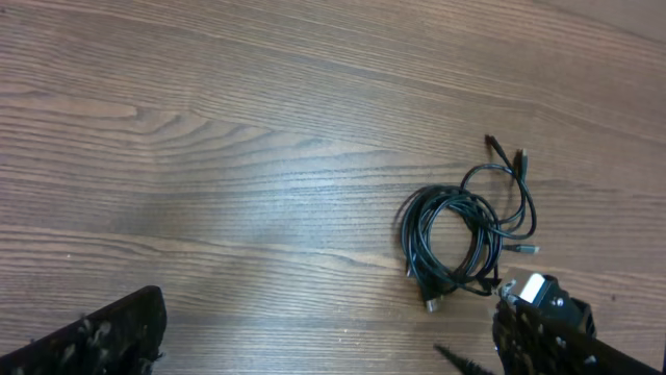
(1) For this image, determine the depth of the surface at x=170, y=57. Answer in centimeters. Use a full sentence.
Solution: The surface at x=170, y=57 has a depth from the camera of 34.1 cm.
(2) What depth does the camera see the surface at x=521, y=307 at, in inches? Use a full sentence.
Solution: The surface at x=521, y=307 sits 3.3 in from the camera.
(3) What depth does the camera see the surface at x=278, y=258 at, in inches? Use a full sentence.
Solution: The distance from the camera to the surface at x=278, y=258 is 13.8 in.
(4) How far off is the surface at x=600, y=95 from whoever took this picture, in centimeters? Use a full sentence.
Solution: From where the picture was taken, the surface at x=600, y=95 is about 50.2 cm away.
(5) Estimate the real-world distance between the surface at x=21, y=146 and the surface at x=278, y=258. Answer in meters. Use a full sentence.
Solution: Measured point to point, the surface at x=21, y=146 and the surface at x=278, y=258 are 0.253 m apart.
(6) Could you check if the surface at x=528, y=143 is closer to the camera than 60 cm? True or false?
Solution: true
